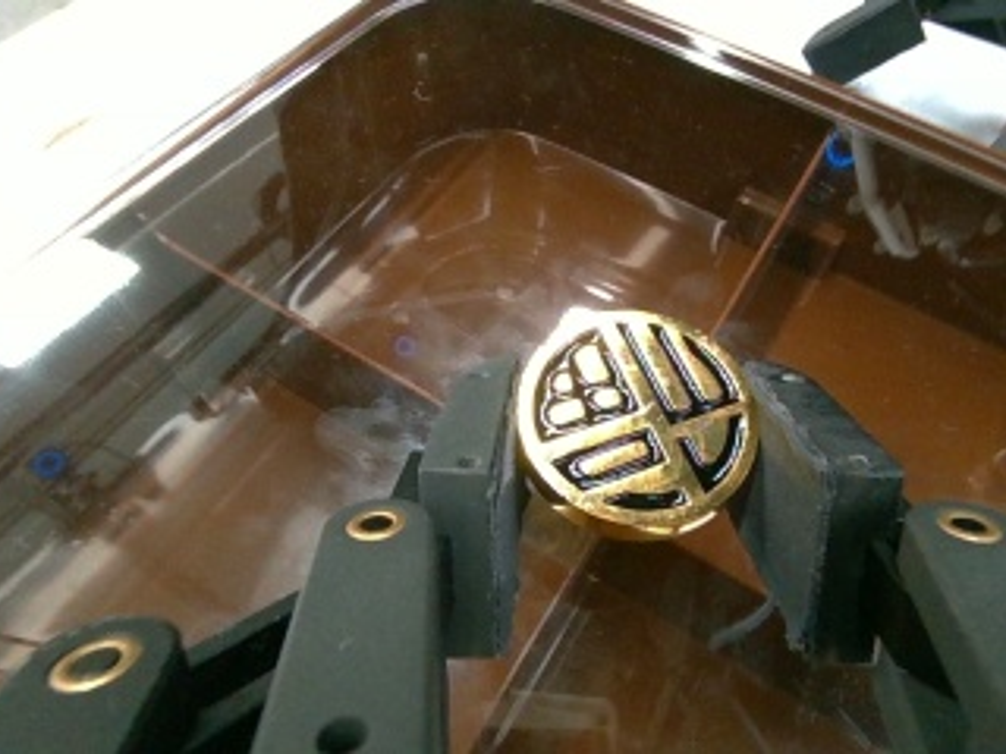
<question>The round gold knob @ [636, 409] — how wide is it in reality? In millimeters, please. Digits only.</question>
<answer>31</answer>
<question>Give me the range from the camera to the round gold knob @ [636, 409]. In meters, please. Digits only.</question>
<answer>0.093</answer>
